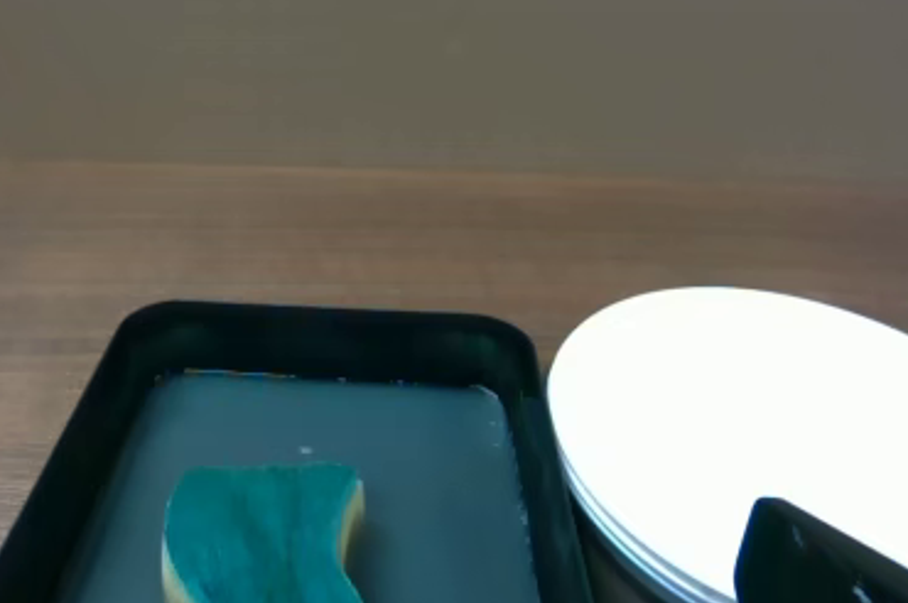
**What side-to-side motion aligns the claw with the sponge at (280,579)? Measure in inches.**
Left by 0.7 inches

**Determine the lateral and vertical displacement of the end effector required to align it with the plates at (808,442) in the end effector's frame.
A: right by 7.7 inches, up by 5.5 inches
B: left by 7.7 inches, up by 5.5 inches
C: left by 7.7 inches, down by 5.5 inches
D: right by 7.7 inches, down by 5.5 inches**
D

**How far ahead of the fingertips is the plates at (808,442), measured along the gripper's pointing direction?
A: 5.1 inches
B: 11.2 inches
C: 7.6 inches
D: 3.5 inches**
C

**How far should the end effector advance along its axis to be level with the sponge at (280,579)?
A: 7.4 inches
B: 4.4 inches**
B

